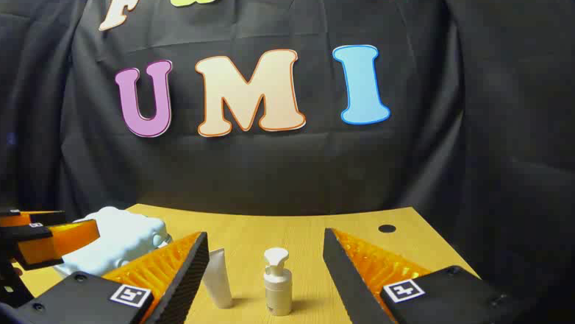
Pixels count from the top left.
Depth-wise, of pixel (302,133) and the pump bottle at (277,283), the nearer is the pump bottle at (277,283).
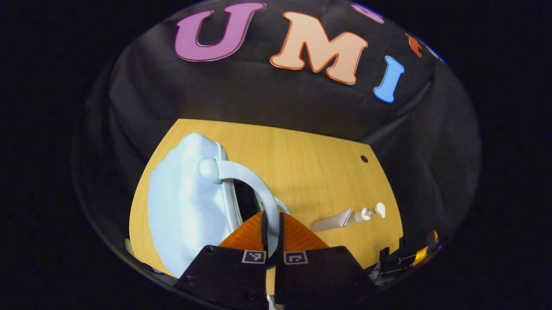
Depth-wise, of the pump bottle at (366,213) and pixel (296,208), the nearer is the pump bottle at (366,213).
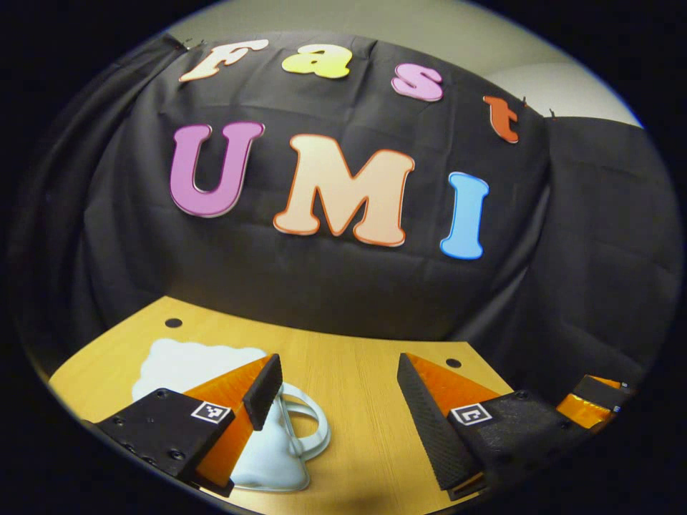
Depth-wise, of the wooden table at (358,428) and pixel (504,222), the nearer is the wooden table at (358,428).
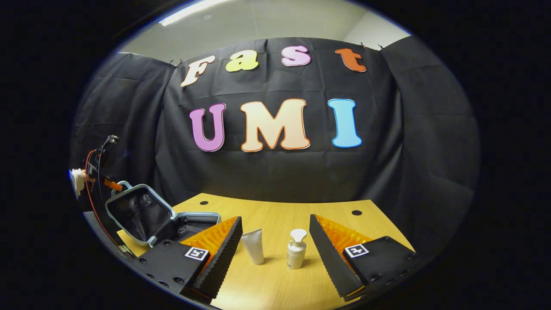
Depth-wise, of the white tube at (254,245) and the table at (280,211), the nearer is the white tube.
